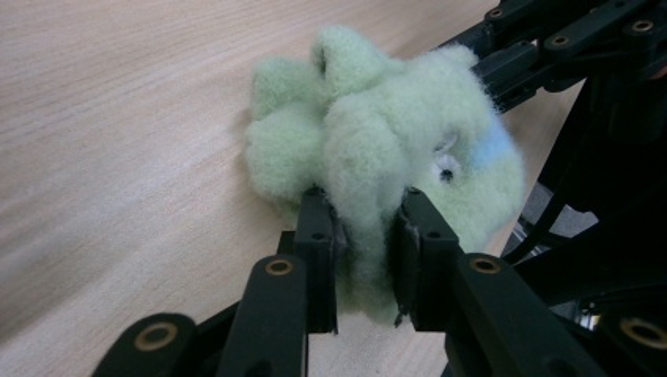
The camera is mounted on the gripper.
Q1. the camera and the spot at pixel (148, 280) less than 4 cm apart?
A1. No

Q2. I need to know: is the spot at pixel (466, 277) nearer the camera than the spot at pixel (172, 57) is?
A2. Yes

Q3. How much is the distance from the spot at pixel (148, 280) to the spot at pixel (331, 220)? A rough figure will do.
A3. Close to 5 cm.

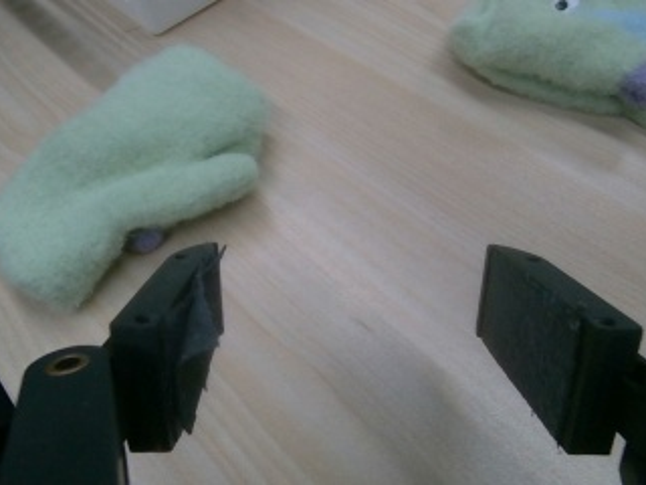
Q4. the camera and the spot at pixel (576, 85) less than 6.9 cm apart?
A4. No

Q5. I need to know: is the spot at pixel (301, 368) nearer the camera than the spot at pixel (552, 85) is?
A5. Yes

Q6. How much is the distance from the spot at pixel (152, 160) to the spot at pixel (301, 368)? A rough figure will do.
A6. Close to 9 cm.

